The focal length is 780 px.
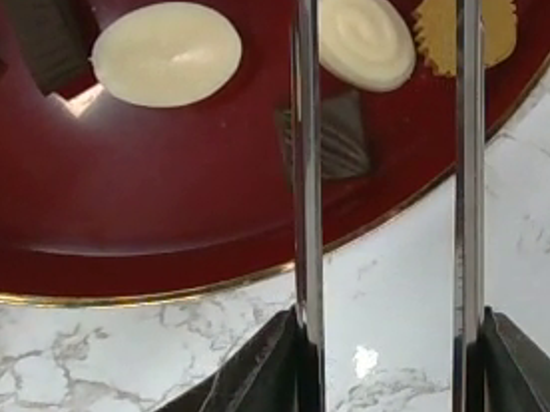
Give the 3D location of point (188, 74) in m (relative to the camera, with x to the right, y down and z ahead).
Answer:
(-0.023, -0.036, 0.219)

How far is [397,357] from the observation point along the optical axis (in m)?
0.243

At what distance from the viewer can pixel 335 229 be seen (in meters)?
0.219

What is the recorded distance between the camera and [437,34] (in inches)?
8.42

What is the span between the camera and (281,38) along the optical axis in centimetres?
23.4

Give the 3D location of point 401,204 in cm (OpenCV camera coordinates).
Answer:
(3.5, -0.1, 21.3)

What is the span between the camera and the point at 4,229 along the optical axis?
23.7cm

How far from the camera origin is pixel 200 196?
9.31 inches

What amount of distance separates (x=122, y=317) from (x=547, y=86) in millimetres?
149

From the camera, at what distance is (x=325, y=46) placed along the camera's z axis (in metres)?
0.223

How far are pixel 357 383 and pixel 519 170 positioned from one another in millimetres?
85

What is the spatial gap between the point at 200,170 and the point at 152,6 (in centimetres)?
4.8

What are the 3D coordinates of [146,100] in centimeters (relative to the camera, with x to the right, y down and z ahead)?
(-3.4, -2.9, 22.1)

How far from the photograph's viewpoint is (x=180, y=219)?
237mm

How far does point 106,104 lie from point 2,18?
3.7 centimetres

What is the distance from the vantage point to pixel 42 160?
0.237 m

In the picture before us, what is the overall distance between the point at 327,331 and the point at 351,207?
0.044 m

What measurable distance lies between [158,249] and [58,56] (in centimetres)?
6.0
